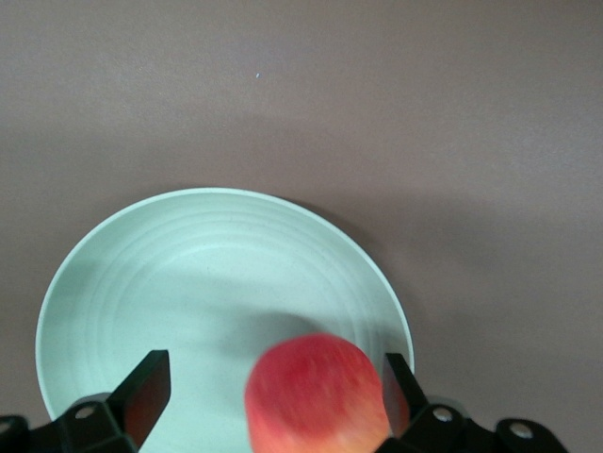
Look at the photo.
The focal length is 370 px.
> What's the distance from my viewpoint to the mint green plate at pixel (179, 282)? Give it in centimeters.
22.7 cm
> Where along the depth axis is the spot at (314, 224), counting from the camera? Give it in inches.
7.9 in
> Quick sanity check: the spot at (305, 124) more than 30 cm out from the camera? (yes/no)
no
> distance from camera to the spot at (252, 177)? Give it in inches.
8.7 in
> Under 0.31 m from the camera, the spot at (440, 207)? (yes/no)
yes
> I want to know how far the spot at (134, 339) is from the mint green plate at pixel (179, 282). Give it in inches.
2.0 in
